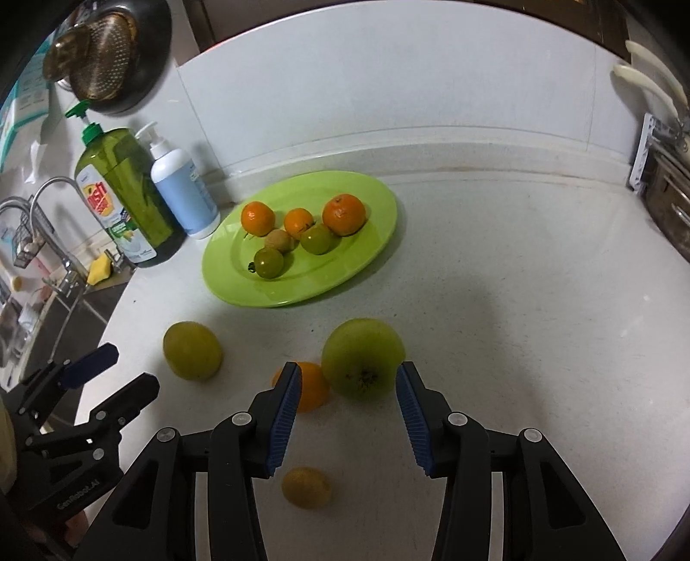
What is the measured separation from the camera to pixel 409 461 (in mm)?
135

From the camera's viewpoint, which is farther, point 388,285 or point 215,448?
point 388,285

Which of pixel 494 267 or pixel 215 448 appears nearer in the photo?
pixel 215 448

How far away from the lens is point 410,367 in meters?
0.110

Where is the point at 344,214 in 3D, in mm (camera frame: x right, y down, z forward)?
(-4, -77, 240)

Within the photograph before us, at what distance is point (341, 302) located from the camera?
0.719ft

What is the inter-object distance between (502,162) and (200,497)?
0.501 m

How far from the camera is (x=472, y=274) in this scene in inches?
8.30

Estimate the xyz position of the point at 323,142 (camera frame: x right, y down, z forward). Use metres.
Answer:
(-0.034, -0.210, 0.317)

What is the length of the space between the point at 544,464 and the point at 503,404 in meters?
0.105

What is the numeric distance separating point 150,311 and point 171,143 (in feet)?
0.853

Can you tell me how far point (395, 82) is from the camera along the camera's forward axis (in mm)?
243

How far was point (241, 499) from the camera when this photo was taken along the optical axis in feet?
0.146

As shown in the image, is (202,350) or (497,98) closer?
(202,350)

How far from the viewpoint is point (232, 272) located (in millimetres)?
257

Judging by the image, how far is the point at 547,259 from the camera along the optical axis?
0.203 m

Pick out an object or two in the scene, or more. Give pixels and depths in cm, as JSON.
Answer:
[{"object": "green plate", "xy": [371, 242], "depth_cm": 23.1}, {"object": "yellow-green guava", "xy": [193, 351], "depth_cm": 17.2}, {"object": "green apple", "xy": [362, 357], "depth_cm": 13.9}, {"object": "small yellow fruit", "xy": [306, 486], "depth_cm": 11.6}]

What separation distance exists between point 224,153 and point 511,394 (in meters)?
0.442
